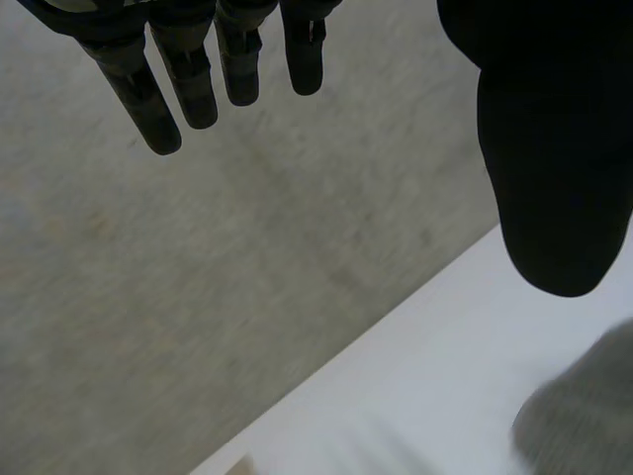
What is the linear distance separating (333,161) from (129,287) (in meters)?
0.405

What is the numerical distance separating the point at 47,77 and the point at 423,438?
71.9 cm

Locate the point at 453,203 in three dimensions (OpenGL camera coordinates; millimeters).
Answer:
(269, 74, -767)

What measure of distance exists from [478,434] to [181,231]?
50.6 cm

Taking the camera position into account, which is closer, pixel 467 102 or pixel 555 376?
pixel 555 376

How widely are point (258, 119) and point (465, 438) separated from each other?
0.567m

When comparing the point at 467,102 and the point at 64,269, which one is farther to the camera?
the point at 467,102

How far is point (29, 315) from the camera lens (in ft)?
1.880

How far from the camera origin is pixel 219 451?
24.43 inches

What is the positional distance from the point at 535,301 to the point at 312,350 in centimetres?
37.0

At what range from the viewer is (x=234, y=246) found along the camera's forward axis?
0.655m

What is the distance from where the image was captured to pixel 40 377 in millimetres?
572

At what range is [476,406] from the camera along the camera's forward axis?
35.6 centimetres

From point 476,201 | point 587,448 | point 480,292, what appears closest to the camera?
point 587,448

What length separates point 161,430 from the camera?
24.00 inches

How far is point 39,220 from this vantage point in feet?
1.914

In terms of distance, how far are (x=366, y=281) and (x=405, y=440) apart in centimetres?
36.0

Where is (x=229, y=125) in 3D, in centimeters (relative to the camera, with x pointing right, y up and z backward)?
(-15.0, 19.9, -66.6)

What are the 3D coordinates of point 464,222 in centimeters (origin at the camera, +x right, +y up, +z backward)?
(29.2, 3.7, -77.1)

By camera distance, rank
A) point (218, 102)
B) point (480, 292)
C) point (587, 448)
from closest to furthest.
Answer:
point (587, 448) < point (480, 292) < point (218, 102)

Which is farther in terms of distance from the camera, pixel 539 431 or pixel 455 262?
pixel 455 262

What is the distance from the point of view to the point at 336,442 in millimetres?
439

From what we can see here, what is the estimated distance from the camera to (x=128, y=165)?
0.620m
